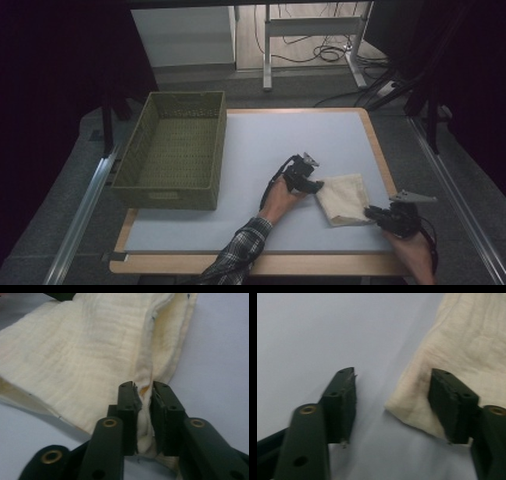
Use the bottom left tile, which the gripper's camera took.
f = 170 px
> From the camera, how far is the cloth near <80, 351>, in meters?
Looks like 0.142 m.
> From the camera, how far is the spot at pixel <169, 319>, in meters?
Looks like 0.129 m.
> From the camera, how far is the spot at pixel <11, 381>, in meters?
Looks like 0.110 m.
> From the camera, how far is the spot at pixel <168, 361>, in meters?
Looks like 0.109 m.
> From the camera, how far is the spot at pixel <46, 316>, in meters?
Looks like 0.164 m.
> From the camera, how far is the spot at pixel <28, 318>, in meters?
Looks like 0.162 m.
